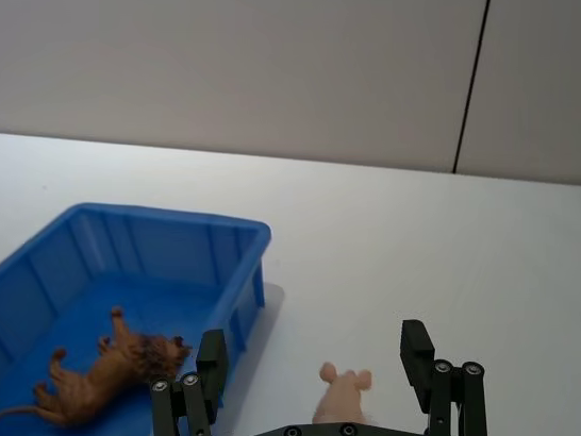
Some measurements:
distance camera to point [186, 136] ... 0.61 meters
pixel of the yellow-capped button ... not visible
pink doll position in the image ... [343, 392]
